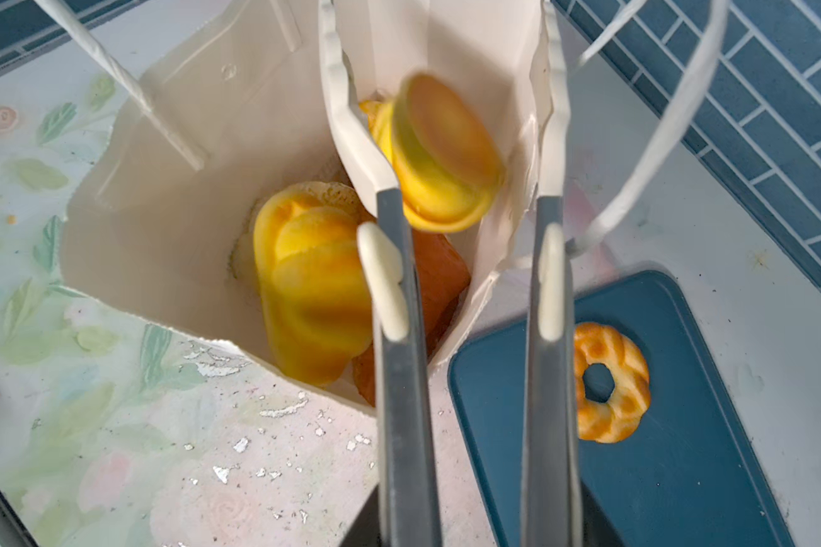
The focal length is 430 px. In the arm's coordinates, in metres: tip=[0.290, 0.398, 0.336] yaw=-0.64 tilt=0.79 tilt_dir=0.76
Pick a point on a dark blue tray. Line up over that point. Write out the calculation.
Dark blue tray: pixel (678, 485)
Spot straight below the gripper: (408, 426)
Offset right in the picture: about 0.264 m
Offset up in the picture: about -0.053 m
Picture right, in the arm's axes = (cos(yaw), sin(yaw)) = (cos(-0.64), sin(-0.64)) = (0.802, -0.597)
Picture up, in the arm's axes = (-sin(yaw), cos(yaw)) = (0.597, 0.802)
Move = offset right * picture right + offset up * picture up = 0.264 * (0.802, -0.597) + (-0.053) * (0.597, 0.802) = (0.180, -0.200) m
New position = tip + move = (0.290, 0.398) + (0.180, -0.200) = (0.470, 0.198) m
Length of the move = sqrt(0.180^2 + (-0.200)^2) = 0.269 m
Lined up already (within 0.02 m)? 0.269 >= 0.02, so no
